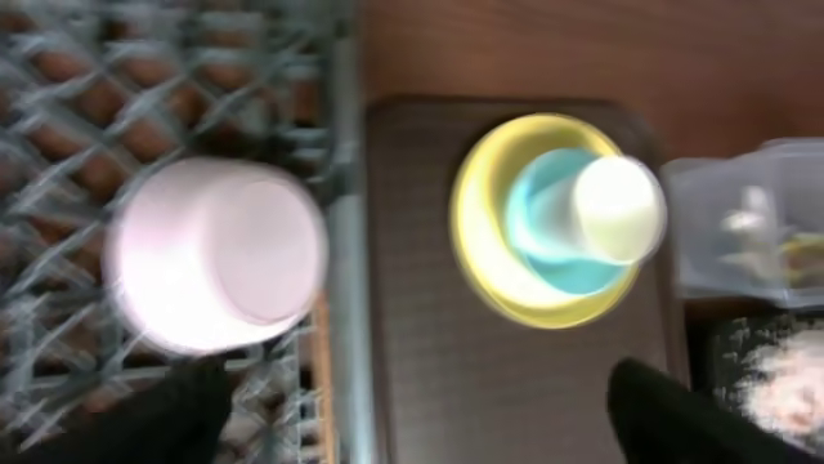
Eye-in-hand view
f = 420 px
To be in line with the yellow plate near column 524, row 137, the fingertips should slide 9.8 cm right.
Ignoring sideways offset, the brown tray near column 491, row 386 is ahead of the fingertips along the tool axis by 19.3 cm.
To grasp the brown tray near column 491, row 386, the jaws have to slide right.
Looking through the camera, the yellow plate near column 524, row 137 is about 37.3 cm away.
